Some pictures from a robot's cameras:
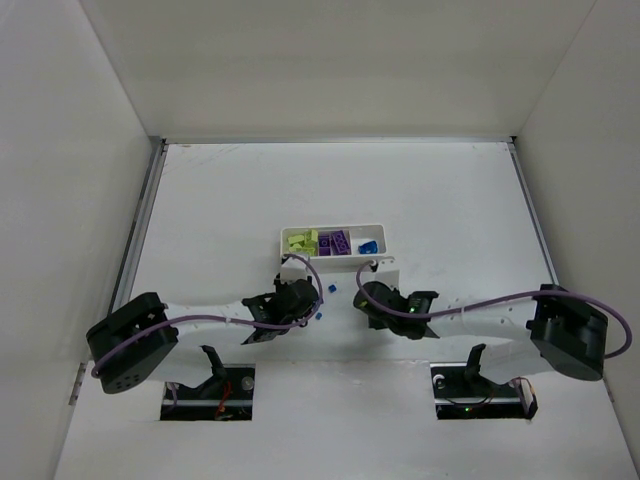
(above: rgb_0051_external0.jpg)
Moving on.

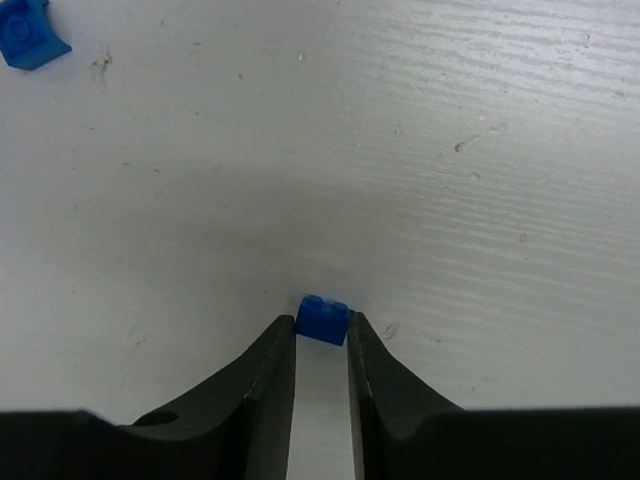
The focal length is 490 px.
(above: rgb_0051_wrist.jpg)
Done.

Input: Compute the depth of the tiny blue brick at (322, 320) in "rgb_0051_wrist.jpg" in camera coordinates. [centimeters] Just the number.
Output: 14.7
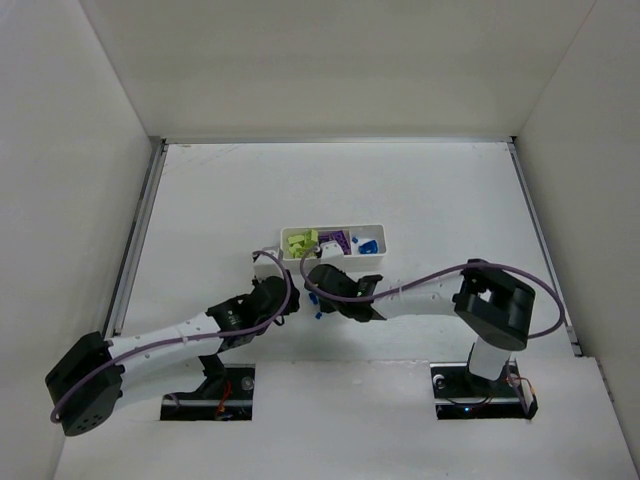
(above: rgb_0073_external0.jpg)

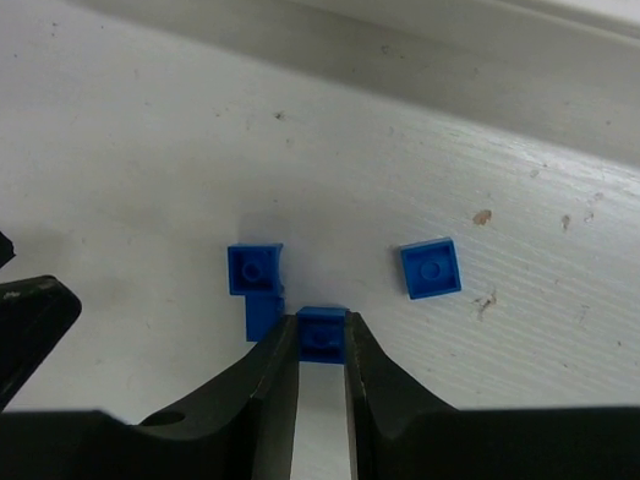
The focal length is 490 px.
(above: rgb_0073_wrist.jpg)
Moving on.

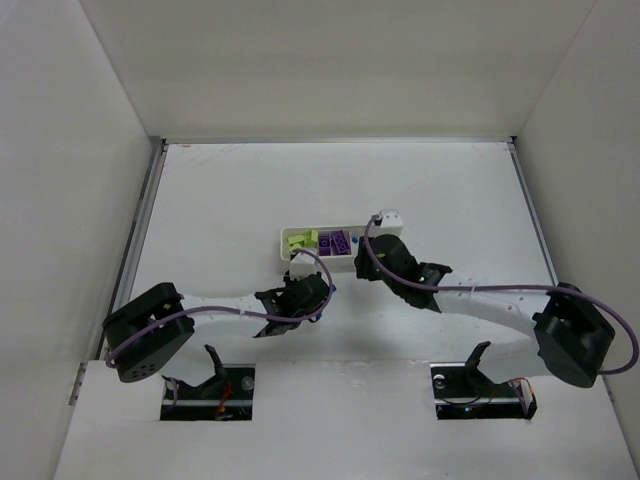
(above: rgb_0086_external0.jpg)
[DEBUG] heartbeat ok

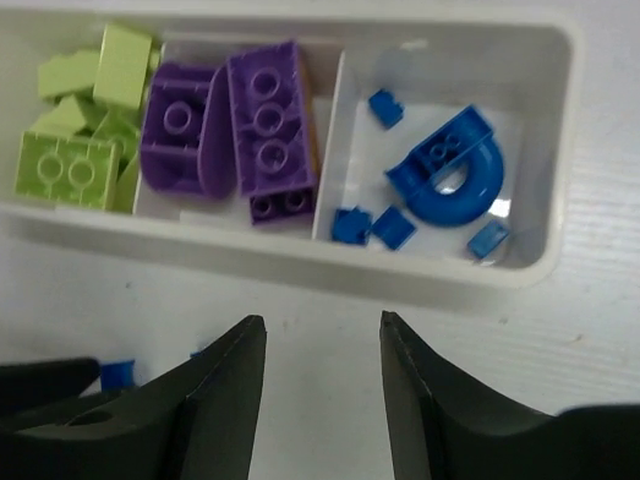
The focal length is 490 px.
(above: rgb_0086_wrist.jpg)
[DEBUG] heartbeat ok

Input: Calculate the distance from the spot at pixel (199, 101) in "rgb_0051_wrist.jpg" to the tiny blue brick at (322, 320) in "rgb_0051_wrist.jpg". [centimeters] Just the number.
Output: 7.5
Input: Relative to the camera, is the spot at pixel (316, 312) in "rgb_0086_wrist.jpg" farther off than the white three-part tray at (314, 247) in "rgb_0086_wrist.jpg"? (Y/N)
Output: Y
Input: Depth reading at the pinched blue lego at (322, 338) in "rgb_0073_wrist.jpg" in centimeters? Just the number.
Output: 14.8
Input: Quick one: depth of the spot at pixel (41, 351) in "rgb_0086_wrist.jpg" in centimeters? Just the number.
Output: 27.7
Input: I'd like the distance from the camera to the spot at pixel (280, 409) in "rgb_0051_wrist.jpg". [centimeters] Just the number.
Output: 12.7
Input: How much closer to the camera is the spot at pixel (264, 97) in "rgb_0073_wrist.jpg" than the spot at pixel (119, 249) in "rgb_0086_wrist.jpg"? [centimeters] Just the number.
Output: 11.7
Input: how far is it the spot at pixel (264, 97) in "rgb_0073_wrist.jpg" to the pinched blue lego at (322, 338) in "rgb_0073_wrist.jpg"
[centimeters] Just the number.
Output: 7.7
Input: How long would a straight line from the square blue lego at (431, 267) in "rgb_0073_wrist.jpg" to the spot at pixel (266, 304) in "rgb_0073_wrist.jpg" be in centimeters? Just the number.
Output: 5.3
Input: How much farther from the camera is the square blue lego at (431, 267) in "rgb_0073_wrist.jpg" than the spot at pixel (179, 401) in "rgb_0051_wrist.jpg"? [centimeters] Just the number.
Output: 5.9
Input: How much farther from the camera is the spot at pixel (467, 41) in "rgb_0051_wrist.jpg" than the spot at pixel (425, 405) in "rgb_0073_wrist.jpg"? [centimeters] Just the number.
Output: 5.8
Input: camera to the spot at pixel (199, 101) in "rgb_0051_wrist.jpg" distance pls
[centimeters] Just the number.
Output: 14.8
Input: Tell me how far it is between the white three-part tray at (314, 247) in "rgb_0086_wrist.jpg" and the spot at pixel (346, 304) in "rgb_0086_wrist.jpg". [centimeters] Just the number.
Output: 6.7
